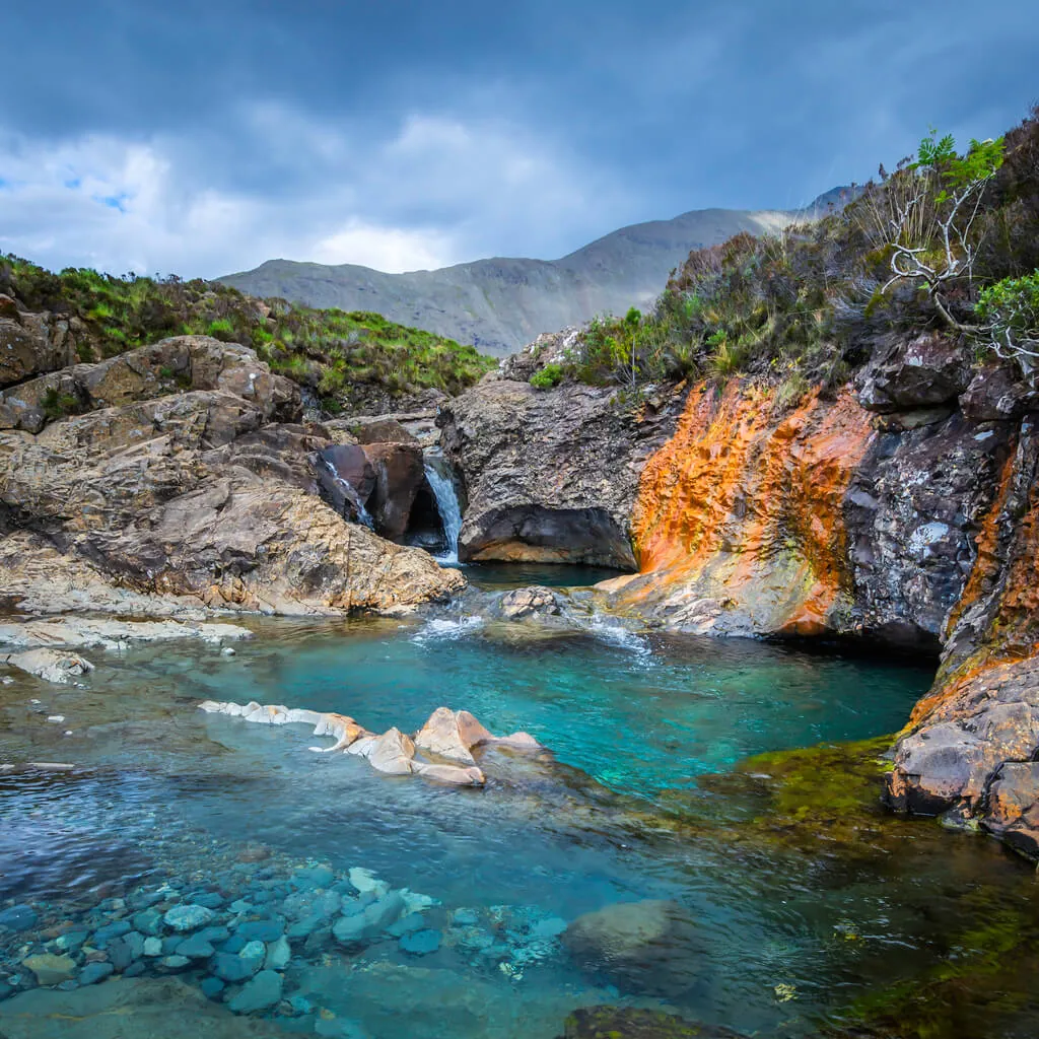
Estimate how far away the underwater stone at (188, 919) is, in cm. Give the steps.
Endpoints: (163, 918), (214, 915)
Real span ≈ 21.9 cm
Apparent span = √((214 − 163)² + (918 − 915)²) = 51 px
Focal length ≈ 710 px
Depth = focal length × real span ÷ apparent span = 710 × 21.9 ÷ 51 = 304.9 cm
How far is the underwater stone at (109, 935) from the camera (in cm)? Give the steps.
Endpoints: (94, 941), (128, 921)
Real span ≈ 16.1 cm
Apparent span = √((128 − 94)² + (941 − 921)²) = 39 px
Depth = focal length × real span ÷ apparent span = 710 × 16.1 ÷ 39 = 293.1 cm
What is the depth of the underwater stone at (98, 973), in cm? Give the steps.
Endpoints: (78, 975), (114, 969)
Real span ≈ 13.4 cm
Apparent span = √((114 − 78)² + (975 − 969)²) = 36 px
Depth = focal length × real span ÷ apparent span = 710 × 13.4 ÷ 36 = 264.3 cm
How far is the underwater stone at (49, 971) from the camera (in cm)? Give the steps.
Endpoints: (28, 968), (74, 961)
Real span ≈ 17.6 cm
Apparent span = √((74 − 28)² + (968 − 961)²) = 47 px
Depth = focal length × real span ÷ apparent span = 710 × 17.6 ÷ 47 = 265.9 cm
